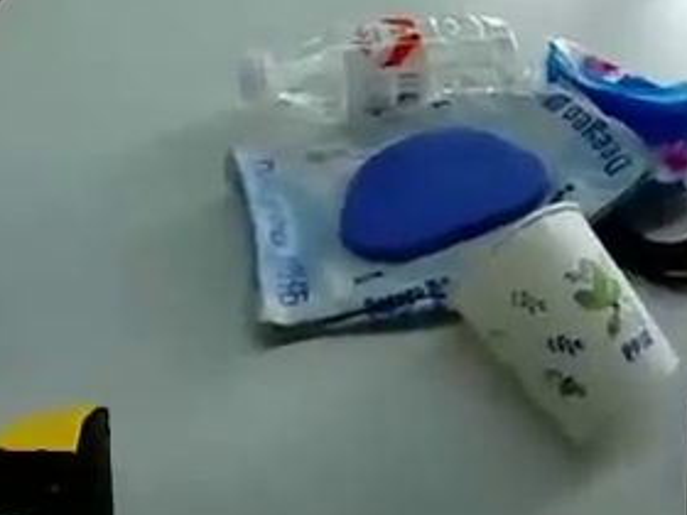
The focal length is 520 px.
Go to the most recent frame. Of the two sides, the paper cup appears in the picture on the right.
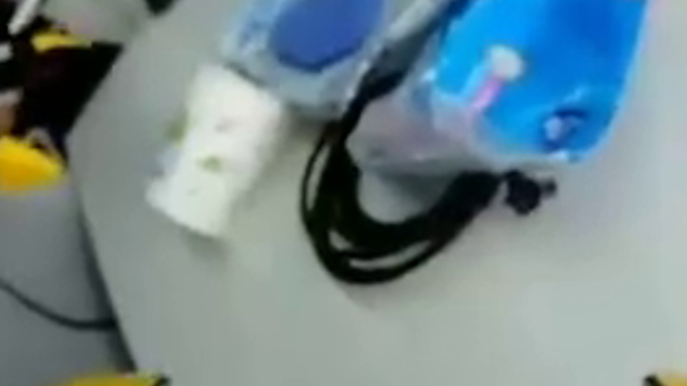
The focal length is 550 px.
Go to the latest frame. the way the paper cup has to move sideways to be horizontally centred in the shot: right.
